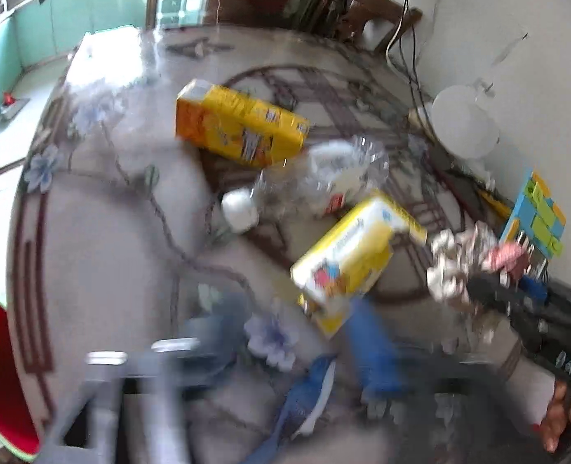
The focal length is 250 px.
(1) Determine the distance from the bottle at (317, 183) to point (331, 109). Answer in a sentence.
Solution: It's about 8.1 inches.
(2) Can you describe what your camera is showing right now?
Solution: I see a table with a floral covering holding some packaging and a clear container, with blurry gripper parts in the foreground and a wall with cables on the right.
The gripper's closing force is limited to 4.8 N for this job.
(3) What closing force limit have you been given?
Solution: 4.8 N.
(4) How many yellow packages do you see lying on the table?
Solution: There are two yellow packages.
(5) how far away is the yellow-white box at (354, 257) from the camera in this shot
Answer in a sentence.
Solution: It's 7.3 inches away.
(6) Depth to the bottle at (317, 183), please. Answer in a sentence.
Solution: It's roughly 8.6 inches from the lens.
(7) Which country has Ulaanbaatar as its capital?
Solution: Ulaanbaatar is the capital of Mongolia.
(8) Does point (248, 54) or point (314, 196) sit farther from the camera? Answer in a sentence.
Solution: Point (248, 54) is the more distant one.
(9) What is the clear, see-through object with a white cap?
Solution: It is a plastic bottle lying on its side.
